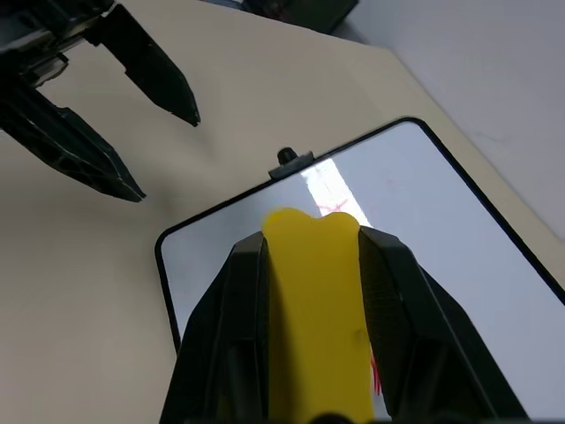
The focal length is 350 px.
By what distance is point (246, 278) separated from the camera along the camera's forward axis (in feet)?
0.24

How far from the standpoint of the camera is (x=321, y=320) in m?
0.09

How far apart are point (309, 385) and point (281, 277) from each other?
0.091 ft

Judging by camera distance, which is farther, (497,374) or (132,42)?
(132,42)

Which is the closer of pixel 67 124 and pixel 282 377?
pixel 282 377

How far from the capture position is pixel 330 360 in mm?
88

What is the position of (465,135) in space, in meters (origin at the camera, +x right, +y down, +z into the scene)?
(0.324, -0.132, 0.597)

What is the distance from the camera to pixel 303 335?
0.09 meters

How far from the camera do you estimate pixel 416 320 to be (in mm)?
64

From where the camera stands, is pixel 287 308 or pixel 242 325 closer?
pixel 242 325

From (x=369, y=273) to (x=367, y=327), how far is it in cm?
1.5

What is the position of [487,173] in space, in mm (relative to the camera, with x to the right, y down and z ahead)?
(336, -61, 554)

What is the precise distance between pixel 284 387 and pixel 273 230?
0.134ft

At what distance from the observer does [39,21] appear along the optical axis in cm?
13.8

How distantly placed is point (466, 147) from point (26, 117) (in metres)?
0.61

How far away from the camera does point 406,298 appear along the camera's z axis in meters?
0.07

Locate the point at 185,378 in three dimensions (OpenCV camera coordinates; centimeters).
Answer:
(-1.6, 2.8, 5.9)

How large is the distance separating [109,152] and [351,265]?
0.12m

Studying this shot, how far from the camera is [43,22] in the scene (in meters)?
0.14

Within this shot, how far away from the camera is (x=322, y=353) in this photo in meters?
0.09

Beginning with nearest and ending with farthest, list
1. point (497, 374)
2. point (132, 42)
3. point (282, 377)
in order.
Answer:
point (497, 374)
point (282, 377)
point (132, 42)

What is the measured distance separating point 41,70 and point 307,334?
165 millimetres

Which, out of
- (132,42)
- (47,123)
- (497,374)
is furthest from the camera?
(132,42)
